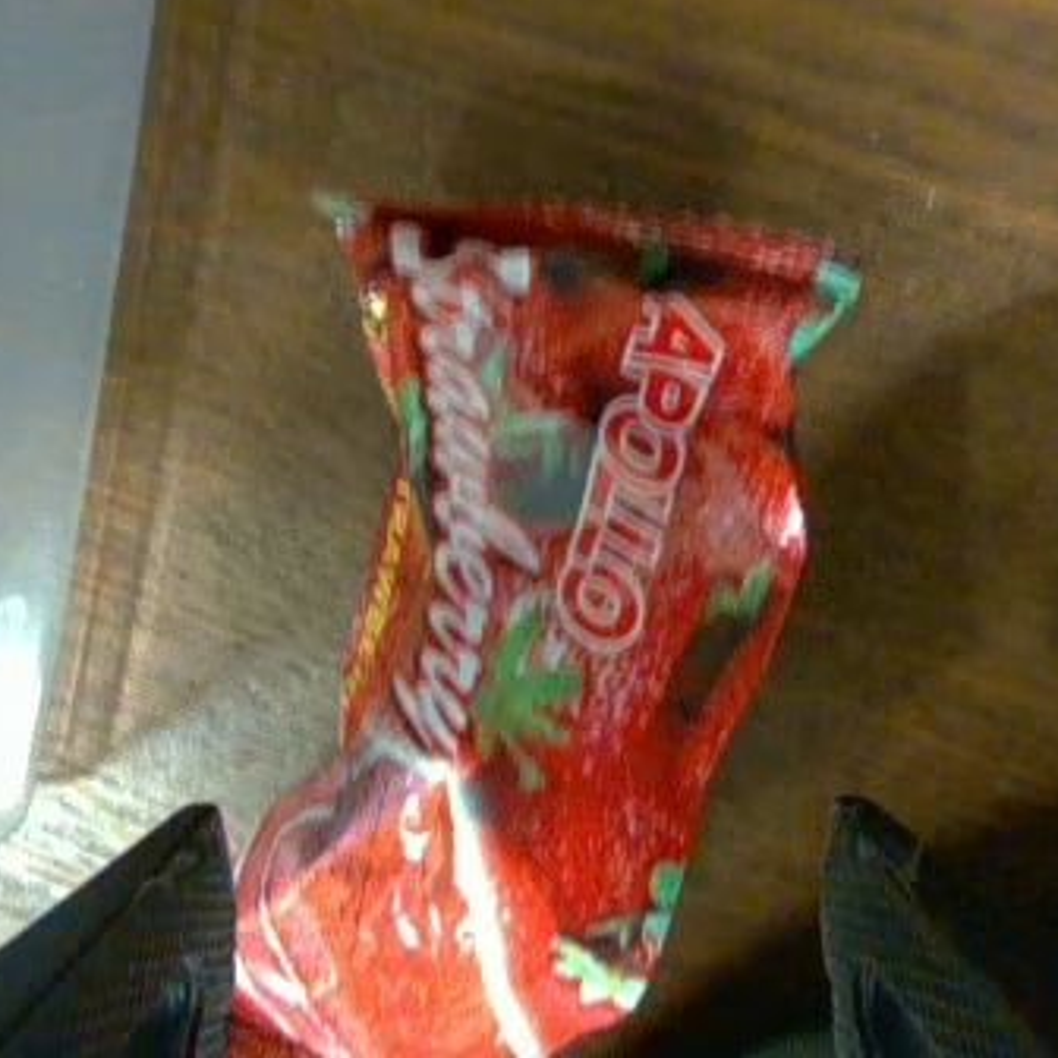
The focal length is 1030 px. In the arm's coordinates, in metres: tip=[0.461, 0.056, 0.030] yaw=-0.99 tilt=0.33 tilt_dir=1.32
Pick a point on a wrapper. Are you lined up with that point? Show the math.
Wrapper: pixel (565, 618)
Spot straight below the gripper: (525, 856)
Error right in the image ≈ 0.003 m
Error up in the image ≈ 0.023 m
Image right, in the arm's axes = (cos(yaw), sin(yaw)) = (cos(-0.99), sin(-0.99)) = (0.549, -0.836)
Image up, in the arm's axes = (-sin(yaw), cos(yaw)) = (0.836, 0.549)
Move = error right · image right + error up · image up = 0.003 · (0.549, -0.836) + 0.023 · (0.836, 0.549) = (0.021, 0.010) m
Goal = tip + move = (0.461, 0.056) + (0.021, 0.010) = (0.482, 0.066) m
Distance to move = √(0.021² + 0.010²) = 0.023 m
Lined up (within 0.02 m)? 0.023 ≥ 0.02, so no
